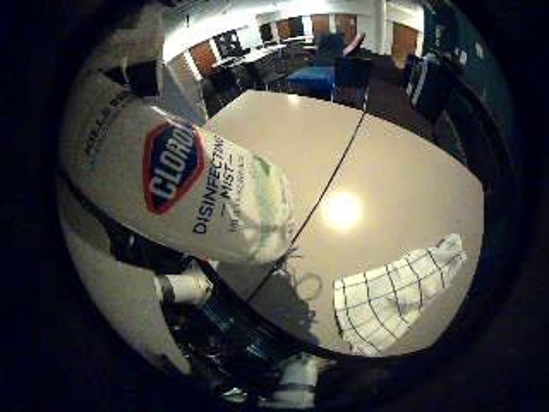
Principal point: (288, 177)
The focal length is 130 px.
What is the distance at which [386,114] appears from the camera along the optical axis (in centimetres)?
170.2

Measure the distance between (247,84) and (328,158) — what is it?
2.463m

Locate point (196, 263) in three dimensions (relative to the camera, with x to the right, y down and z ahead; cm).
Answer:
(-33.3, 32.2, 33.1)

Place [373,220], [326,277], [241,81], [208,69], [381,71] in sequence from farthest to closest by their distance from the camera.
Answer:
1. [208,69]
2. [381,71]
3. [241,81]
4. [373,220]
5. [326,277]

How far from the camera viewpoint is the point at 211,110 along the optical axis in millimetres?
2736

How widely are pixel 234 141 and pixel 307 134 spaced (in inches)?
13.26

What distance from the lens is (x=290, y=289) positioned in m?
0.245

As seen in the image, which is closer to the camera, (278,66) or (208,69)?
(278,66)

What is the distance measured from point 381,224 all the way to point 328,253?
164 mm

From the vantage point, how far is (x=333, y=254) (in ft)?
0.902

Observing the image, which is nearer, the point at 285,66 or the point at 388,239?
the point at 388,239

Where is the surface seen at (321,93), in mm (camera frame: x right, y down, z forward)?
(505, -1254, 1808)

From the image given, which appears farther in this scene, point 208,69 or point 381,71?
point 208,69

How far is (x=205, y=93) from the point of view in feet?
10.559

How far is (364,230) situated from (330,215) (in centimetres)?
10.2

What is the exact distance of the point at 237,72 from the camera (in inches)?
83.96

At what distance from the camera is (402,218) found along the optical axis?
277 millimetres

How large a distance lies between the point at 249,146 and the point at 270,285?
0.491 metres

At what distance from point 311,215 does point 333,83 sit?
1.573 meters

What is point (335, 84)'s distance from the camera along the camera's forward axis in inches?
50.79

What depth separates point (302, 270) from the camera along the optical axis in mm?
268

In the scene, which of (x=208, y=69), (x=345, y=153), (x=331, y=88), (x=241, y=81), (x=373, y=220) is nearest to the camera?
(x=373, y=220)

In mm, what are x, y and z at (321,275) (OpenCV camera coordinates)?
(77, 246, 253)
